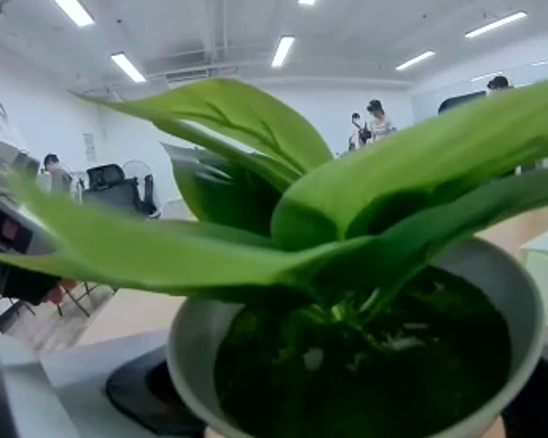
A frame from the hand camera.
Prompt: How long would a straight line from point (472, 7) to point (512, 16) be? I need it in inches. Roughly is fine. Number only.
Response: 53

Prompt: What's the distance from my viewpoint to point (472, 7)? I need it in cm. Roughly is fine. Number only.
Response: 253

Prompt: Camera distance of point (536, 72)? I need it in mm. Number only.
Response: 2154

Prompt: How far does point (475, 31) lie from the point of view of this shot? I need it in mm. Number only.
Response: 2425

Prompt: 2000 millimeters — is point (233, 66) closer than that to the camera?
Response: No.

